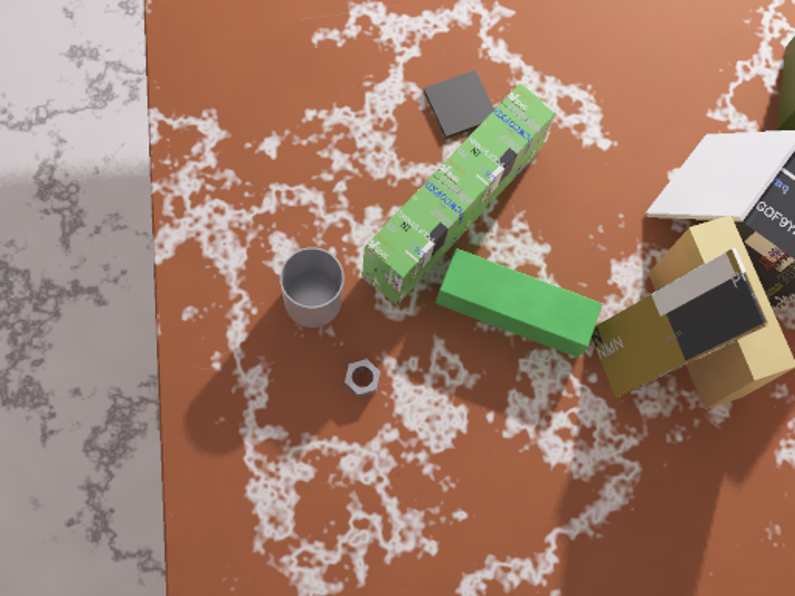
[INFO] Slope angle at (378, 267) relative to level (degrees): 89
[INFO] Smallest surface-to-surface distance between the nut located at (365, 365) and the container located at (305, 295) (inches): 1.6
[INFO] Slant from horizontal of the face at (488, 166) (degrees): 0
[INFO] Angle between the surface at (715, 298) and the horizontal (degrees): 60
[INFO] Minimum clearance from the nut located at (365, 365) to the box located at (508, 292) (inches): 3.0
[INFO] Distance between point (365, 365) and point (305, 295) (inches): 3.1
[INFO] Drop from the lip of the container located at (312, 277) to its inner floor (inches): 2.1
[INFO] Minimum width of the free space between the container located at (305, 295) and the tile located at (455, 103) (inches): 6.3
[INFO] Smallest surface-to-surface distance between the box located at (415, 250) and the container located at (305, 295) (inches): 0.8
